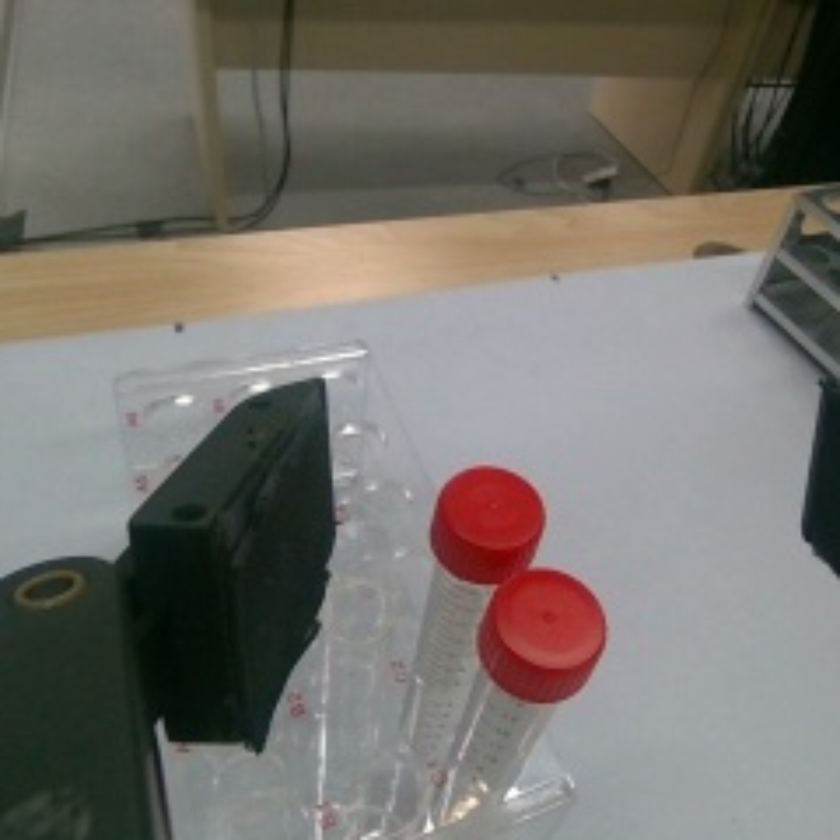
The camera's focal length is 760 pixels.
- Looking at this photo, what's the depth of the red cap at x=540, y=635 (m)?
- 0.127 m
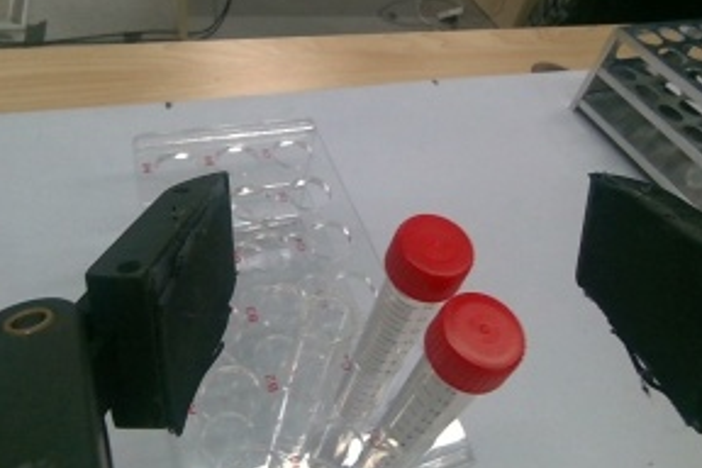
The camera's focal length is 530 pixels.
- Looking at this photo, what's the depth of the red cap at x=474, y=335 (m)?
- 0.118 m
